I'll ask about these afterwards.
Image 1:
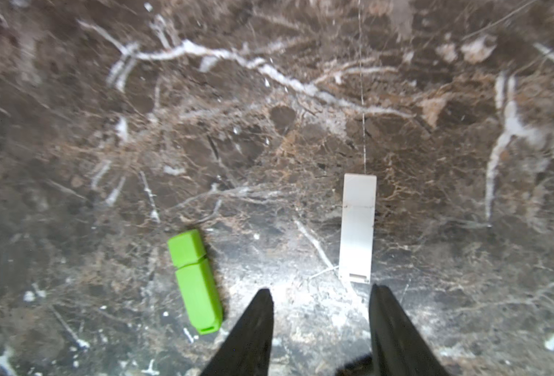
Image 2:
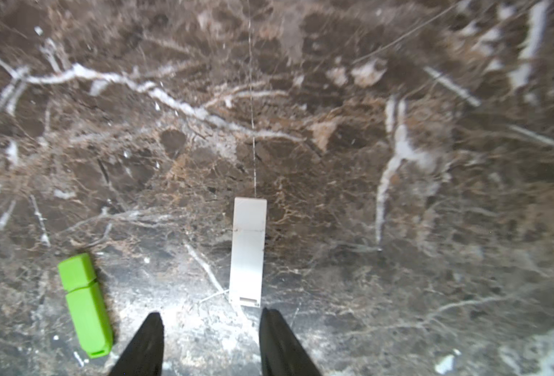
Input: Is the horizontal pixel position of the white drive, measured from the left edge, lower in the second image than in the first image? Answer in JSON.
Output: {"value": "yes"}
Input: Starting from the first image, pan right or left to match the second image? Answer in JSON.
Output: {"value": "right"}
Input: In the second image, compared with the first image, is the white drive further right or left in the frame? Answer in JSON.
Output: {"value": "left"}
